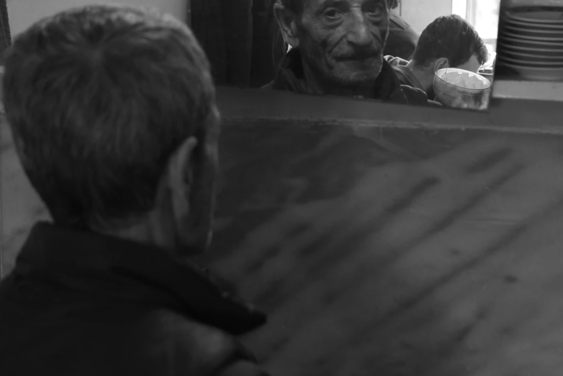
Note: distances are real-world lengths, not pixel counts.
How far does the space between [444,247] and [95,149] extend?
3.74 feet

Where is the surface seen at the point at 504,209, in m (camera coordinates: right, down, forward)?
(0.36, 0.03, 2.05)

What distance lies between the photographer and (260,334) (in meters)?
2.18

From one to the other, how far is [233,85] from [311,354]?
50 cm

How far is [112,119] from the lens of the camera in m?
1.03

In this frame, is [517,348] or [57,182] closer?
[57,182]

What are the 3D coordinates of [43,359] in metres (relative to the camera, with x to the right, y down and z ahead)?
(-0.19, 0.14, 1.04)

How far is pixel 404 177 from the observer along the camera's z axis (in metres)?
2.09

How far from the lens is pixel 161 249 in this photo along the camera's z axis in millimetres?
1059

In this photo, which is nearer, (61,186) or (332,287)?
(61,186)

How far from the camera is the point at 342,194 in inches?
83.3

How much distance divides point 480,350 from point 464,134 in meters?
0.36

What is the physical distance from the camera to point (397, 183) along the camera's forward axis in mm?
2091

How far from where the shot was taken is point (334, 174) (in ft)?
6.94

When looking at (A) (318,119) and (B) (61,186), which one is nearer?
(B) (61,186)

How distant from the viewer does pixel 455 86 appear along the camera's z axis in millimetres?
1866

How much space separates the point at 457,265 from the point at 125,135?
3.76ft

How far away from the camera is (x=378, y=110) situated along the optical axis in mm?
2089

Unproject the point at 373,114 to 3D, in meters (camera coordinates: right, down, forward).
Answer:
(0.15, -0.12, 2.09)

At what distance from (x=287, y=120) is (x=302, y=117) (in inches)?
1.0

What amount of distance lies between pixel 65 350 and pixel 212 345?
117 mm
